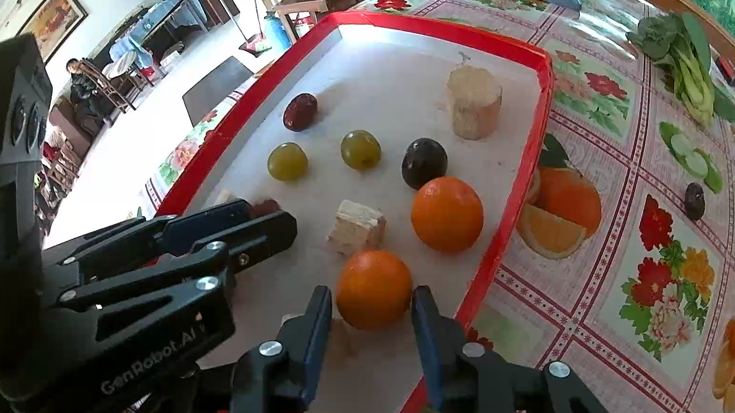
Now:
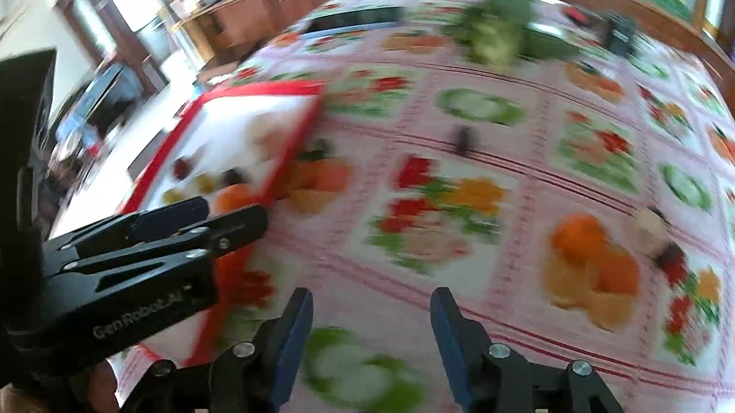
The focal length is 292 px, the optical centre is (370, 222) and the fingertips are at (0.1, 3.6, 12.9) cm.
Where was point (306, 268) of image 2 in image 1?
[547, 337]
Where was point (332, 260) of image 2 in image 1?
[580, 331]
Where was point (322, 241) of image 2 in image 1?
[569, 299]
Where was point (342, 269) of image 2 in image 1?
[591, 346]
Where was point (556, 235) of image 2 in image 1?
[730, 328]
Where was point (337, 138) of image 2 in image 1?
[568, 142]
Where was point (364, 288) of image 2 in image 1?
[608, 371]
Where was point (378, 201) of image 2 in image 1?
[628, 255]
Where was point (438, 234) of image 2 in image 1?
[674, 314]
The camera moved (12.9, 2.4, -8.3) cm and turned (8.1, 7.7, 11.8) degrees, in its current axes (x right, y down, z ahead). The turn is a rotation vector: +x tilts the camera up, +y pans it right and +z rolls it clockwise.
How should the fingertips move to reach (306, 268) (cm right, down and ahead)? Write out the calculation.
Same point in image 1: (547, 337)
Lens distortion: too large to triangulate
Depth ≈ 20.4 cm
Right of the camera ≈ -4.6 cm
Down from the camera ≈ 3.3 cm
Offset = (right, down, depth) − fingertips = (-4.6, 3.3, 20.4) − (0.1, 3.6, 12.9) = (-4.7, -0.3, 7.5) cm
Is that point where the fingertips would close? no
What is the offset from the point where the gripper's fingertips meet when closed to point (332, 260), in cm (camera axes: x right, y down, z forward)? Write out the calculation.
Same point in image 1: (580, 331)
Lens distortion: too large to triangulate
Depth ≈ 20.3 cm
Right of the camera = (x − centre x) × depth / focal length = (332 − 370) × 20.3 / 292 = -2.6 cm
Down from the camera = (y − centre y) × depth / focal length = (260 − 222) × 20.3 / 292 = 2.6 cm
Offset = (right, down, depth) − fingertips = (-2.6, 2.6, 20.3) − (0.1, 3.6, 12.9) = (-2.7, -1.0, 7.4) cm
Is that point where the fingertips would close? no
